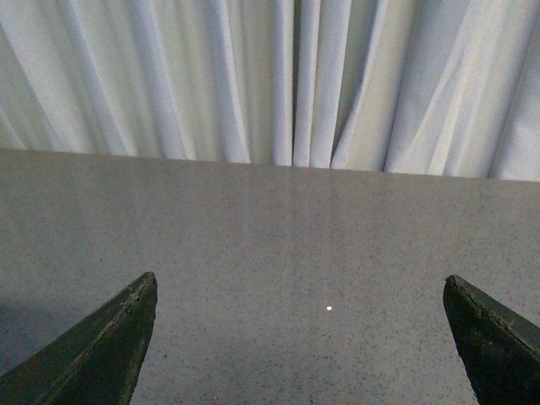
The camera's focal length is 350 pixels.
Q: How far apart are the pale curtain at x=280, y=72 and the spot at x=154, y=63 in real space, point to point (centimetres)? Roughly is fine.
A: 23 centimetres.
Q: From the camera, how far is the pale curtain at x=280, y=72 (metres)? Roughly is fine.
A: 0.58 metres.
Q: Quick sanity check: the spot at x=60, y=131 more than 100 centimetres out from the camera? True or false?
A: False.
